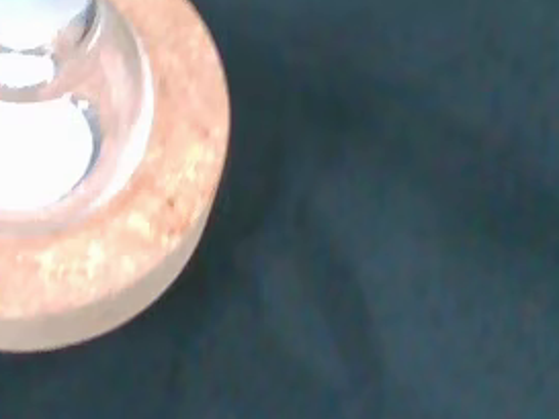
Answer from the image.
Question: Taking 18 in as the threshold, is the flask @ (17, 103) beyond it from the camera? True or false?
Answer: false

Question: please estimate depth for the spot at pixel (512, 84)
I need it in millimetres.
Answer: 282 mm

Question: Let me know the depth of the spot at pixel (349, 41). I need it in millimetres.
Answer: 278 mm

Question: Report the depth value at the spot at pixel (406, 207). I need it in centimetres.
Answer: 26.8 cm

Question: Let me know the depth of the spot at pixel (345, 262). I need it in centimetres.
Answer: 26.1 cm

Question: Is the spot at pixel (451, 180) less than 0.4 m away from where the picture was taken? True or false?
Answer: true

